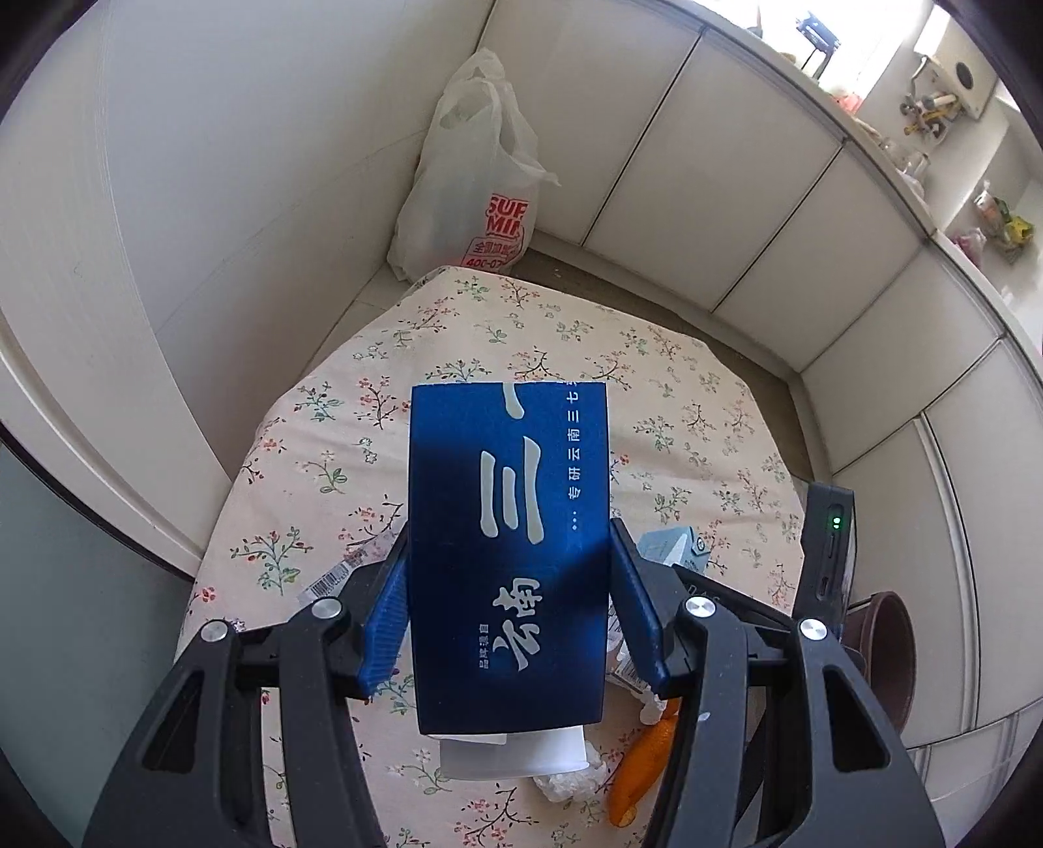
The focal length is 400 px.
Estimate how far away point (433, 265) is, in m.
0.721
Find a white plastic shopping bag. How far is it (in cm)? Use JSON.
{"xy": [469, 210], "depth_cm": 65.8}
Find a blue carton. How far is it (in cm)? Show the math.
Location: (508, 466)
Edge pixels: (408, 559), (608, 557)
Size in the image = √((608 - 408)² + (559 - 557)²) = 200 px
True size ≈ 5.6 cm
Depth = focal length · true size / size in the image = 400 · 5.6 / 200 = 11.2 cm
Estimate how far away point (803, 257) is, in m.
0.754
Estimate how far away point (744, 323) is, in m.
0.976
